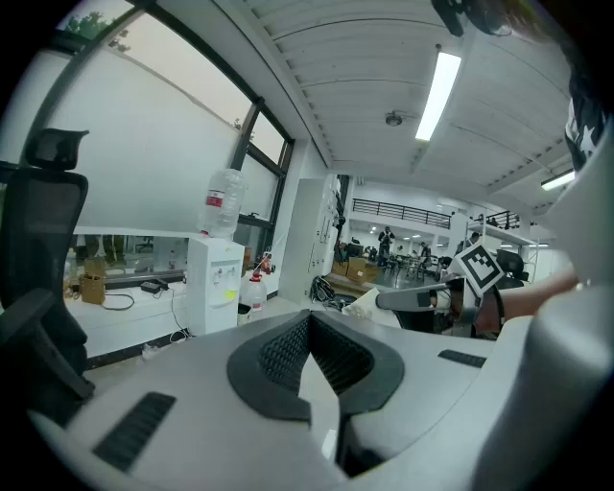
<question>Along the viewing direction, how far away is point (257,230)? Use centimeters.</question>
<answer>220.0 cm</answer>
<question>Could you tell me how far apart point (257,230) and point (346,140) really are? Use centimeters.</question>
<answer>240.9 cm</answer>
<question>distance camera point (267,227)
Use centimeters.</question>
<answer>221.0 cm</answer>
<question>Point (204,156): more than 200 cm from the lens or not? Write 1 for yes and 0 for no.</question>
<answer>0</answer>
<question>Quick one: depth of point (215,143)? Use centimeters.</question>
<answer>114.9 cm</answer>
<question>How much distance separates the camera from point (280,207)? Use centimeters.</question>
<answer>227.4 cm</answer>
